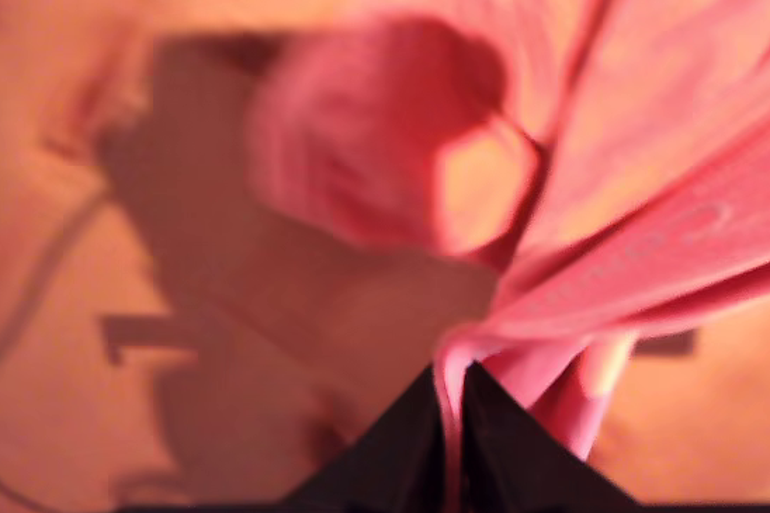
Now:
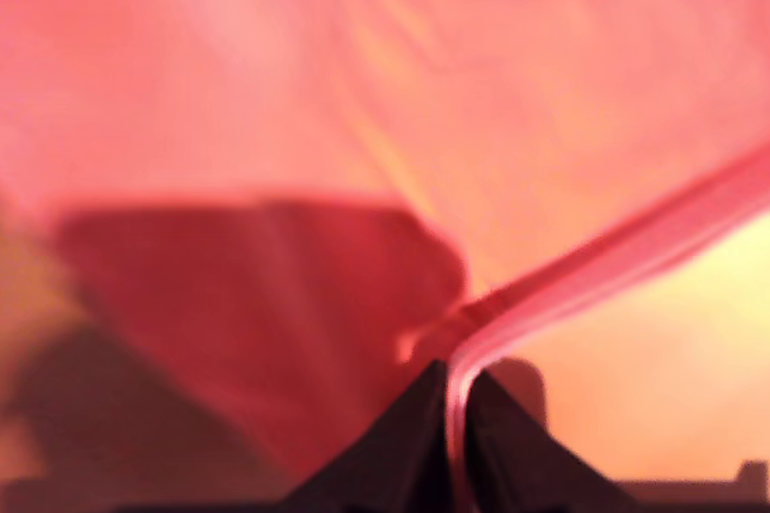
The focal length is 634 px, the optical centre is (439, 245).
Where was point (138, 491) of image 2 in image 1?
[257, 359]
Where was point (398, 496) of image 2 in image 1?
on the gripper
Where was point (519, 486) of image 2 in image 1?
on the gripper
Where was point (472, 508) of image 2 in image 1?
on the gripper
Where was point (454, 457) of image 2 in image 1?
on the gripper
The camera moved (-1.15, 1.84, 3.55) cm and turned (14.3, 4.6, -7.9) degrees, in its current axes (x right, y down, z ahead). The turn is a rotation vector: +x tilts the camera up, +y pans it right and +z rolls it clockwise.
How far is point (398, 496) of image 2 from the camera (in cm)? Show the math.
In image 1: it moves with the camera, so can't triangulate
Estimated depth ≈ 8.1 cm
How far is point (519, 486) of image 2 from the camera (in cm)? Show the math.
In image 1: it moves with the camera, so can't triangulate
Estimated depth ≈ 8.2 cm
